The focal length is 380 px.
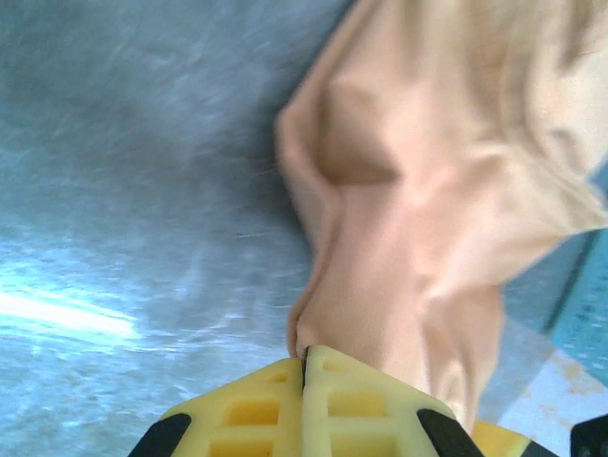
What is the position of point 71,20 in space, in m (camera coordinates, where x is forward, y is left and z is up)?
(0.077, 0.048, 0.043)

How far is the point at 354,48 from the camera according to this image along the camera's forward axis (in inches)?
4.68

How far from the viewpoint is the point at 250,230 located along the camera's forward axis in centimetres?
12.9

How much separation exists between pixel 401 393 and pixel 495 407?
0.510m

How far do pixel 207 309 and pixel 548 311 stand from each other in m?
0.405

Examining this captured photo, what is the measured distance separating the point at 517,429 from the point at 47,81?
71.4 cm

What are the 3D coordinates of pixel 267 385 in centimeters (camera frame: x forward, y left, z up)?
(7.1, 0.7, -3.0)

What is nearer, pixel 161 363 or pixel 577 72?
pixel 161 363

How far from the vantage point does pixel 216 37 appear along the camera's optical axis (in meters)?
0.094

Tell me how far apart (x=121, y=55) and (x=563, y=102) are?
0.227 metres

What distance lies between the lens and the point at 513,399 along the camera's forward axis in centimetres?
51.6

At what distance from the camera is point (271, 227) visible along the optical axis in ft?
0.436

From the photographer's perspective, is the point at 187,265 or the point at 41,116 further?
the point at 187,265

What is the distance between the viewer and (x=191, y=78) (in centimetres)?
9.5

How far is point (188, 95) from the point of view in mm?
97

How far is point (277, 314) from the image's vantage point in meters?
0.157

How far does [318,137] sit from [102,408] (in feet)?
0.393

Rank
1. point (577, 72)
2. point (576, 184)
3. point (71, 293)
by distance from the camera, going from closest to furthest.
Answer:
point (71, 293) → point (577, 72) → point (576, 184)

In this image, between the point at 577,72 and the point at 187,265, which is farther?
the point at 577,72

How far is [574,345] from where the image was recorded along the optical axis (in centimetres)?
41.4

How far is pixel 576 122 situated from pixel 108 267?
0.260 meters

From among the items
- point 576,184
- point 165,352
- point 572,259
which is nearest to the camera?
point 165,352

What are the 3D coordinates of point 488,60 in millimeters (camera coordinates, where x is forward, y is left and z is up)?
(168, -83, 75)
